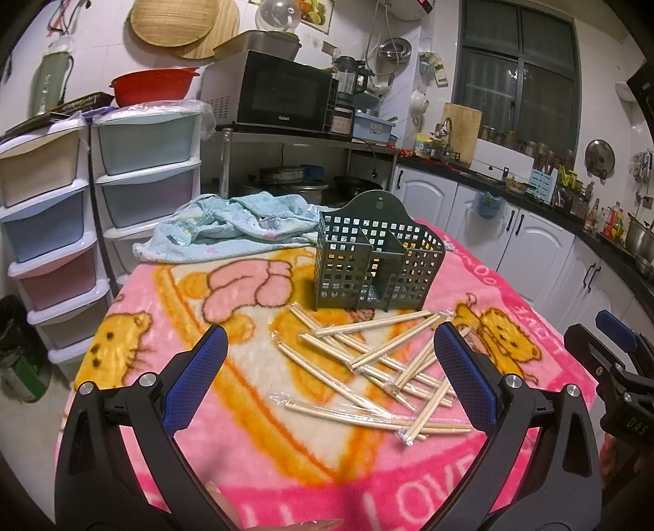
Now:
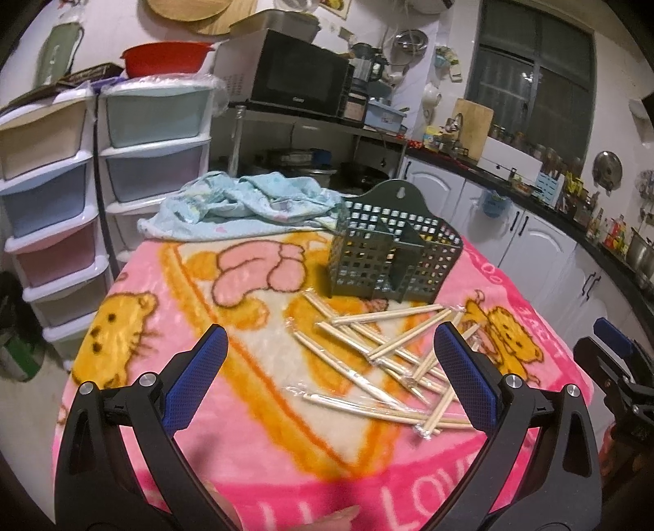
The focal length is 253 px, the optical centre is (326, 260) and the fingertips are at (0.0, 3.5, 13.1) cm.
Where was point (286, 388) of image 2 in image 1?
[270, 397]
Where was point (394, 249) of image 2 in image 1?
[377, 259]
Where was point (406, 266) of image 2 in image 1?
[389, 275]
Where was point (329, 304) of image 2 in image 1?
[313, 317]
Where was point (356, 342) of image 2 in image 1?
[339, 352]
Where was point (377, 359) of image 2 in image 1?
[359, 367]
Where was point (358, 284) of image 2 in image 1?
[342, 296]
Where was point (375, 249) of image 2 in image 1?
[355, 261]
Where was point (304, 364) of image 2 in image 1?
[288, 374]
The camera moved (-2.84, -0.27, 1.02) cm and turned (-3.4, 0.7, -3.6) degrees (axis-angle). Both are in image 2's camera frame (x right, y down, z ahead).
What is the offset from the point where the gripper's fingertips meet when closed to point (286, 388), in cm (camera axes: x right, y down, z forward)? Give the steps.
Match in image 1: (270, 397)
Lens distortion: too large to triangulate
Depth ~ 21.7 cm
Right of the camera ~ -3.8 cm
Down from the camera ~ 12.2 cm
Offset = (right, down, depth) - fingertips = (-3.8, 12.2, 21.7) - (0.0, 3.5, 13.1) = (-3.8, 8.7, 8.6) cm
Is that point where the fingertips would close? no
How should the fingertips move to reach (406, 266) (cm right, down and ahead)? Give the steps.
Match in image 1: (389, 275)
Lens distortion: too large to triangulate
Depth ~ 33.7 cm
Right of the camera ~ 11.1 cm
Down from the camera ~ 0.9 cm
Offset = (right, down, depth) - fingertips = (11.1, 0.9, 33.7) - (0.0, 3.5, 13.1) = (11.1, -2.6, 20.6) cm
Is that point where the fingertips would close? no
